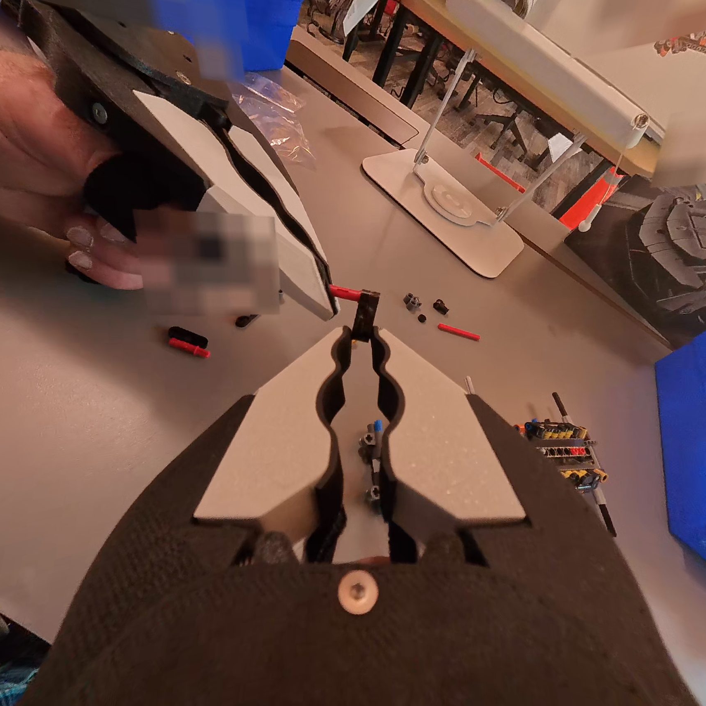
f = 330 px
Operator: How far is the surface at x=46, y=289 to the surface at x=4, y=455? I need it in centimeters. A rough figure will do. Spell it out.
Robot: ten centimetres
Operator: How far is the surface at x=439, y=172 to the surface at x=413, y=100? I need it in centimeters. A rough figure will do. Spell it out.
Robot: one hundred seventy-four centimetres
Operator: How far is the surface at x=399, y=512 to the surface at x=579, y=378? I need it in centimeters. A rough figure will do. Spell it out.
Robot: thirty-eight centimetres
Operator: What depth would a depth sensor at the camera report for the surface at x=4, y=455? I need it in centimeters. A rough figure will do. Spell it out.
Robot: fifteen centimetres
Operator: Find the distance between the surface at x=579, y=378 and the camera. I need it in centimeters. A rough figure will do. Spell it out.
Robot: thirty-six centimetres
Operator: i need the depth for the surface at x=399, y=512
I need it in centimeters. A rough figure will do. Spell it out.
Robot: seven centimetres
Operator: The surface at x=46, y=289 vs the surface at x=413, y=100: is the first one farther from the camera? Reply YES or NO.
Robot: NO
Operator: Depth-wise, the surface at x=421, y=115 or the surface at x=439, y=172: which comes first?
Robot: the surface at x=439, y=172
